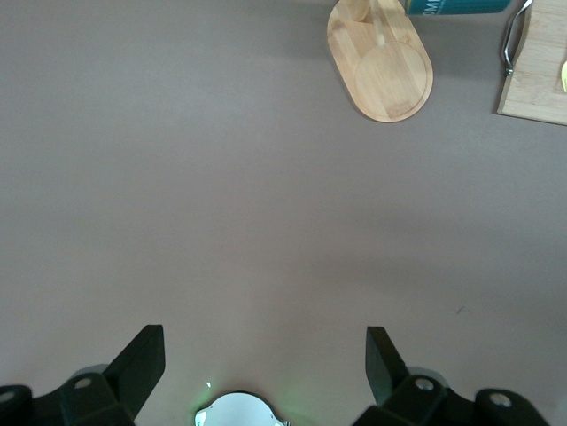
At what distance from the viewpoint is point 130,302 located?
0.677 meters

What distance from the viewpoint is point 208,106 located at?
1.961ft

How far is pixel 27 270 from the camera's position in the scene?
26.49 inches

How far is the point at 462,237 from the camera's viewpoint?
62.4 cm

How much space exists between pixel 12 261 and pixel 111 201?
0.800ft

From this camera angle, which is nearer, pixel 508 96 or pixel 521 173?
pixel 508 96

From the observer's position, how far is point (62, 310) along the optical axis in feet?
2.254

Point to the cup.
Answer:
(456, 6)

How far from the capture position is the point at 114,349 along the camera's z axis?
70.0 cm

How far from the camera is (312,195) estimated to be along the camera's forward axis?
0.621 metres

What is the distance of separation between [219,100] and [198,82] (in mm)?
47

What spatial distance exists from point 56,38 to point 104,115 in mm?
146

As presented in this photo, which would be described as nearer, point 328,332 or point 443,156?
point 443,156

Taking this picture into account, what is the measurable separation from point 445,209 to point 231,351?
1.618 feet

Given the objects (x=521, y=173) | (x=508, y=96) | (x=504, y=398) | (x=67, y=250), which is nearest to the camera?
(x=504, y=398)

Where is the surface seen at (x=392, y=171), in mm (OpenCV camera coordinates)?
(187, -80, 607)

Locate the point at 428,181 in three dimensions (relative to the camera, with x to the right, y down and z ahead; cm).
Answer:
(25.2, -6.3, 60.7)

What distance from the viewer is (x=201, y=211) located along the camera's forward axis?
25.01 inches
